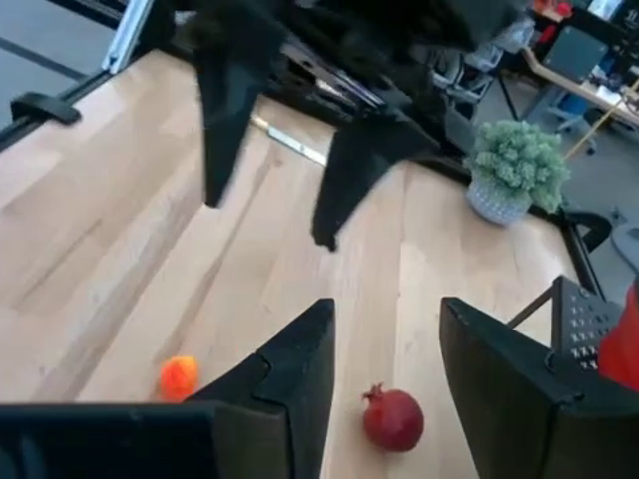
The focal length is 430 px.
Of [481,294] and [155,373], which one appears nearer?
[155,373]

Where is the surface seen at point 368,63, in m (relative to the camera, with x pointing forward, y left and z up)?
(0.197, -0.023, 0.081)

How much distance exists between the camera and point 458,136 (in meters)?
0.223

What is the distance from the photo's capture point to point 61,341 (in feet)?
1.058

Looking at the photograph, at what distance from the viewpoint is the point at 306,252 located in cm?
47.3

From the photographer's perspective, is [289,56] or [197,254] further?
[197,254]

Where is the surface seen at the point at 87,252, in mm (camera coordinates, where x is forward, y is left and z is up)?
(380, 199, -11)

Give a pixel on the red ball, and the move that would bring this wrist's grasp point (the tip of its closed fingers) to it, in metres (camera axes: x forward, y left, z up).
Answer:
[392, 418], offset (0.220, -0.039, -0.119)

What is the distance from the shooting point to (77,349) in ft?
1.059

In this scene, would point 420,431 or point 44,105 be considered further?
point 44,105

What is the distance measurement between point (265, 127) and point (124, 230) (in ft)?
0.902

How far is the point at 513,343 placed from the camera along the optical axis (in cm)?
7.6

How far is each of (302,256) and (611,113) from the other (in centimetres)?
225.6

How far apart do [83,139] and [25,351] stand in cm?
25.3

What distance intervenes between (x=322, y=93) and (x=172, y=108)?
0.795ft

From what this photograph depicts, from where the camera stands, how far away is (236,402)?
2.30 inches

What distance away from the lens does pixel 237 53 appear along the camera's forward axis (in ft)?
0.556

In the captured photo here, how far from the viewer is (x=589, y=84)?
2.035 metres
